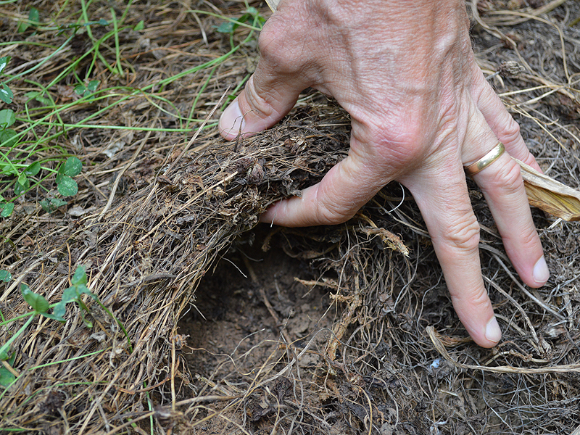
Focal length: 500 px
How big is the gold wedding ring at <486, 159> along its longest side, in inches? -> 0.8 inches.
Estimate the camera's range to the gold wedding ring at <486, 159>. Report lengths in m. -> Somewhere near 0.225 metres.
